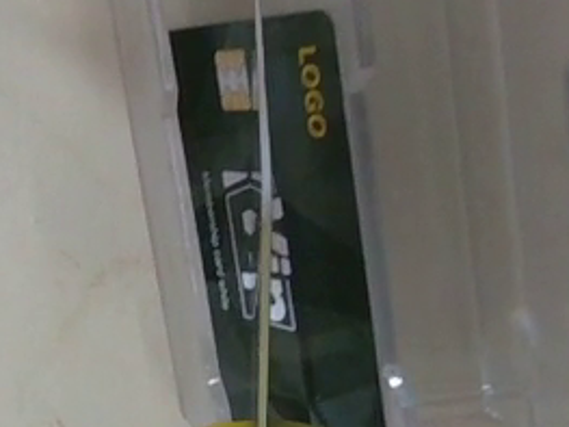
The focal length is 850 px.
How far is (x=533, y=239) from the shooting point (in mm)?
186

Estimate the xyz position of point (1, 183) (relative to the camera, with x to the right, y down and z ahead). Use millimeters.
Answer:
(-65, -7, 191)

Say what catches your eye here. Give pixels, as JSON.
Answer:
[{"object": "dark credit card", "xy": [316, 261]}, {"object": "thin credit card", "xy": [319, 185]}]

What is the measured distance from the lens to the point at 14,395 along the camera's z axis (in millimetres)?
204

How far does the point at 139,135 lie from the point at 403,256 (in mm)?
64

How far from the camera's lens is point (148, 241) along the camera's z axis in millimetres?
192

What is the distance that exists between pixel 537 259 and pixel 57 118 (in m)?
0.110

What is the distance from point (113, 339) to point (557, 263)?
0.331 ft

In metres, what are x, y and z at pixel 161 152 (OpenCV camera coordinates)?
(-0.027, -0.014, 0.187)

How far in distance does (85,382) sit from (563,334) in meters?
0.110

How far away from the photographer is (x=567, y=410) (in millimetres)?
195

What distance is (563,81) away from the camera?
17.7 cm

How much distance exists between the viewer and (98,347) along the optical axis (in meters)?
0.199

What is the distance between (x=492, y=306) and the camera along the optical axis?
19.0cm

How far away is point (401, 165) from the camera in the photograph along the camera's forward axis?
18.3 cm
